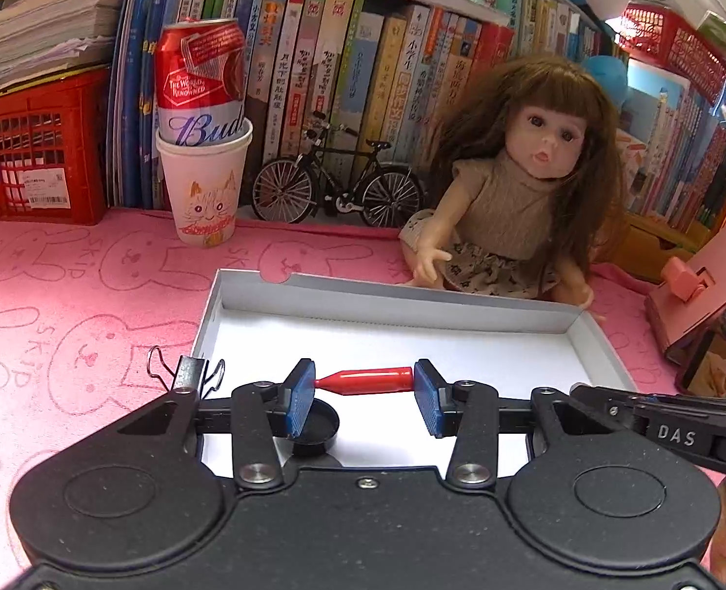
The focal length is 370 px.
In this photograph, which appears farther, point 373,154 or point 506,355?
point 373,154

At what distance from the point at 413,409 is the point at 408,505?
0.163 metres

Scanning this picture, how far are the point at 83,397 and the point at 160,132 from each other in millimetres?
186

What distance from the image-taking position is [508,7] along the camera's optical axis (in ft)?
0.850

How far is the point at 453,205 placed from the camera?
295 mm

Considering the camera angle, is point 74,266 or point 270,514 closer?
point 270,514

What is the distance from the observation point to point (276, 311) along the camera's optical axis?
9.46 inches

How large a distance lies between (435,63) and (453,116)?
7.5 cm

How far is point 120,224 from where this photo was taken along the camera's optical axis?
280 mm

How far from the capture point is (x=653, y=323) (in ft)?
1.144

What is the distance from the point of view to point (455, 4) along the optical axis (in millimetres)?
244

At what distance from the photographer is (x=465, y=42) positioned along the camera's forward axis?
27.6 cm

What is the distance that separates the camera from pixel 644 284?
404mm

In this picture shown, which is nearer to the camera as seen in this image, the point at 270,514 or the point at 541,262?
the point at 270,514

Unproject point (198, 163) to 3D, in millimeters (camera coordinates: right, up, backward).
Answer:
(-115, 90, -223)

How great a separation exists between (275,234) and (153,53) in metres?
0.199

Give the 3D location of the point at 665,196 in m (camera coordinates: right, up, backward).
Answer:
(0.489, 0.152, -0.421)

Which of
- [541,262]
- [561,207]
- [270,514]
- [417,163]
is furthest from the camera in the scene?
[417,163]

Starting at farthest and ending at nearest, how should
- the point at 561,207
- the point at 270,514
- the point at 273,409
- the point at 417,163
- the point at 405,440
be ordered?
the point at 417,163, the point at 561,207, the point at 405,440, the point at 273,409, the point at 270,514

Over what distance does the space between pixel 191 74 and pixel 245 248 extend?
153 millimetres

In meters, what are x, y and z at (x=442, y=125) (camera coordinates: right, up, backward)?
(0.068, 0.145, -0.284)

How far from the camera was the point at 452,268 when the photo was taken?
326mm

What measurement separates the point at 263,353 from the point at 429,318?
0.119 m
